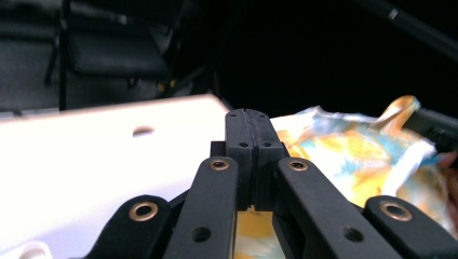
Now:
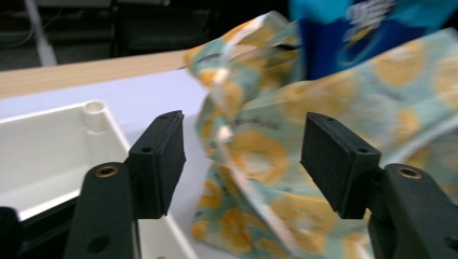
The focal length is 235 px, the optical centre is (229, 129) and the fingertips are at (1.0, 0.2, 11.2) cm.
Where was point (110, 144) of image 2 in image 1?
out of view
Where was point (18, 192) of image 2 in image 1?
out of view
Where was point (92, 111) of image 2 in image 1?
[32, 257]
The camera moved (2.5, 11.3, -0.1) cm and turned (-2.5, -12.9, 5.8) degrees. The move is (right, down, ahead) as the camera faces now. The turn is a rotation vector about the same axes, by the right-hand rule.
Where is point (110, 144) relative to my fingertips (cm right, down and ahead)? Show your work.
In image 1: out of view, so can't triangulate
Depth by eye ≈ 21.3 cm
Right of the camera = (x - centre x) · depth / focal length = (110 - 229) · 21.3 / 235 = -10.8 cm
Down from the camera = (y - centre y) · depth / focal length = (144 - 129) · 21.3 / 235 = 1.4 cm
Offset = (right, down, depth) - fingertips = (-10.8, 1.4, 21.3) - (1.0, 0.2, 11.2) = (-11.8, 1.2, 10.1) cm
Between the fingers? no
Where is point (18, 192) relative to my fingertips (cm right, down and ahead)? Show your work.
In image 1: out of view, so can't triangulate
Depth by eye ≈ 20.9 cm
Right of the camera ≈ -18.9 cm
Down from the camera ≈ 5.7 cm
Offset = (right, down, depth) - fingertips = (-18.9, 5.7, 20.9) - (1.0, 0.2, 11.2) = (-19.9, 5.5, 9.7) cm
Between the fingers? no
